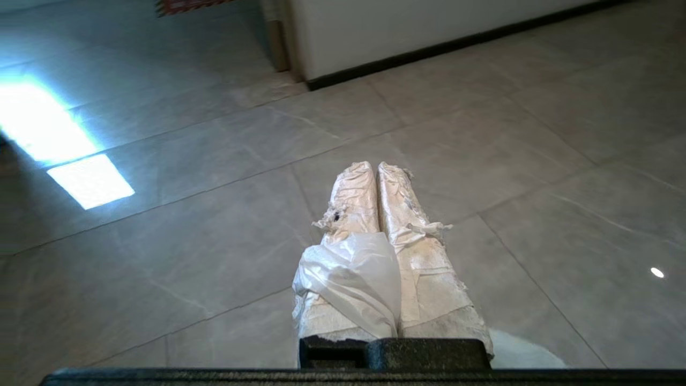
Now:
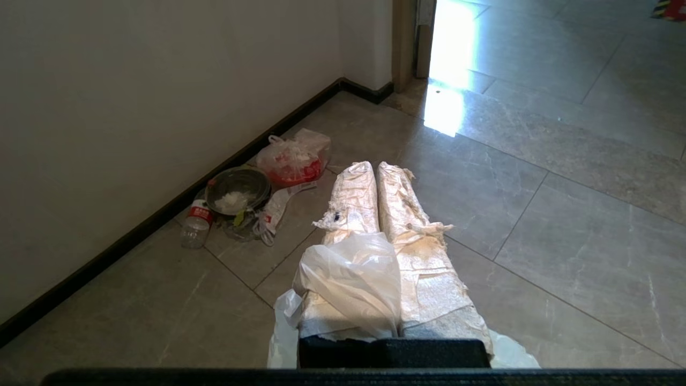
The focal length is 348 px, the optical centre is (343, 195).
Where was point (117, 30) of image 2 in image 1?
out of view
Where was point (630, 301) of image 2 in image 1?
[467, 212]
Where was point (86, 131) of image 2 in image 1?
out of view
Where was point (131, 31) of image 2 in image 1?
out of view
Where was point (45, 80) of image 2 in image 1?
out of view
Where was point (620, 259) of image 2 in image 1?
[457, 183]
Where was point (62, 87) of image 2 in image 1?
out of view
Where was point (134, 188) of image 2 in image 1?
out of view
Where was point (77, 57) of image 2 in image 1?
out of view
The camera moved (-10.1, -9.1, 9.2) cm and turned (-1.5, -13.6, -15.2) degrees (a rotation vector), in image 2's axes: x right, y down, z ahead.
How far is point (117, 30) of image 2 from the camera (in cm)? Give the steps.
In image 1: out of view, so can't triangulate
Depth ≈ 70.5 cm
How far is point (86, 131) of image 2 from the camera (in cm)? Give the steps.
In image 1: out of view, so can't triangulate
Depth ≈ 74.3 cm
